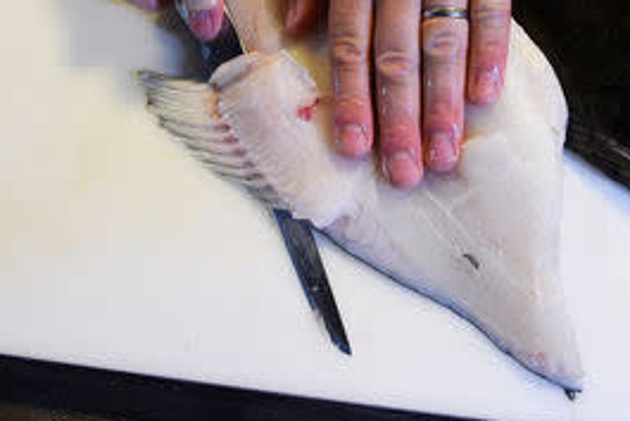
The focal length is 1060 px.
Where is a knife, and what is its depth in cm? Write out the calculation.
Position in the image: (286, 220)
Edges: (181, 5), (343, 353)
Size in pixels = sqrt((343 - 181)^2 + (353 - 5)^2) = 384 px
Real size ≈ 17.0 cm
Depth = focal length * real size / size in pixels = 1060 * 17.0 / 384 = 46.9 cm
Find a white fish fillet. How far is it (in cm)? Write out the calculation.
Position in the image: (417, 227)
Edges: (141, 74), (555, 260)
Size in pixels = sqrt((555 - 141)^2 + (260 - 74)^2) = 454 px
Real size ≈ 19.4 cm
Depth = focal length * real size / size in pixels = 1060 * 19.4 / 454 = 45.3 cm
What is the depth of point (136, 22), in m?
0.524
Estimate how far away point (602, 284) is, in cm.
47.5
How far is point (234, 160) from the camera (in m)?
0.477
